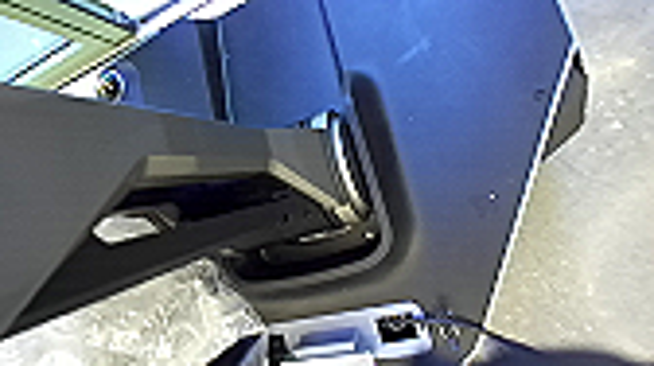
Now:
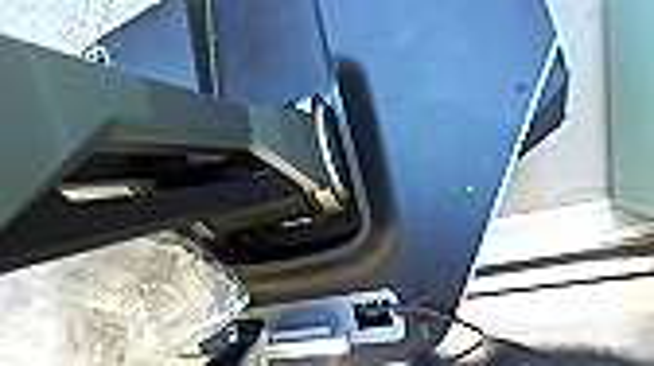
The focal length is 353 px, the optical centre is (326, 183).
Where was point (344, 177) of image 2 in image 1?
[363, 193]
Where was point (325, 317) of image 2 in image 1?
[347, 332]
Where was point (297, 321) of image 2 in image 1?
[320, 336]
